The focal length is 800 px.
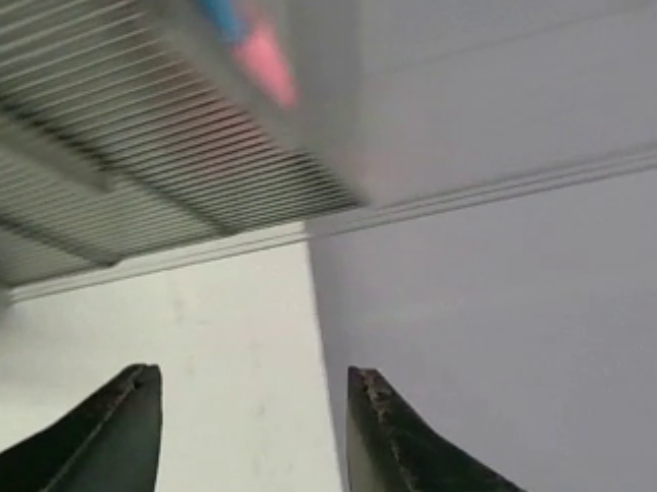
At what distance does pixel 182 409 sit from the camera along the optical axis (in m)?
0.46

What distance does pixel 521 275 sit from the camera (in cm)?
73.8

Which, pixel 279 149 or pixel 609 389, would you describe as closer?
pixel 279 149

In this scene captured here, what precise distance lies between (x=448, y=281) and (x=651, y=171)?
0.658 feet

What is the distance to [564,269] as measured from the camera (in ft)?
2.39

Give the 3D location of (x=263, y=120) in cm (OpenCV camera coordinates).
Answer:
(-1.7, -3.2, 21.1)

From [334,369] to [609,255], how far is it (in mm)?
270

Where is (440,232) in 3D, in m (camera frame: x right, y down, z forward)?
(0.105, -0.012, 0.769)

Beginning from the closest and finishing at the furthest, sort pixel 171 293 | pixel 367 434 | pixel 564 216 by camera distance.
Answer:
1. pixel 367 434
2. pixel 171 293
3. pixel 564 216

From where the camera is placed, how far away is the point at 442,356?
2.445 feet

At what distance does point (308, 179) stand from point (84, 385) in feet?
0.58

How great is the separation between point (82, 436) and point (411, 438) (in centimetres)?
4.3

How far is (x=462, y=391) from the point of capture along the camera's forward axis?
733 mm

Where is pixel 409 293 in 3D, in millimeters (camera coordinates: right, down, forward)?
(76, 46, 766)

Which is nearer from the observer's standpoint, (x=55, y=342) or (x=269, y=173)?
(x=269, y=173)

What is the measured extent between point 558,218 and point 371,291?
0.18 metres

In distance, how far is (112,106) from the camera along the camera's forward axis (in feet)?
0.61

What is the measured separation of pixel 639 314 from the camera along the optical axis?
70.1 cm

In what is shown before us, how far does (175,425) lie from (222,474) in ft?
0.20

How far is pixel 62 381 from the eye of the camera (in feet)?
1.16

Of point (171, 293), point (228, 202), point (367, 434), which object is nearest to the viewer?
point (367, 434)

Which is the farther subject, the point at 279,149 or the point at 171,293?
the point at 171,293

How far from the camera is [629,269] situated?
0.71 m
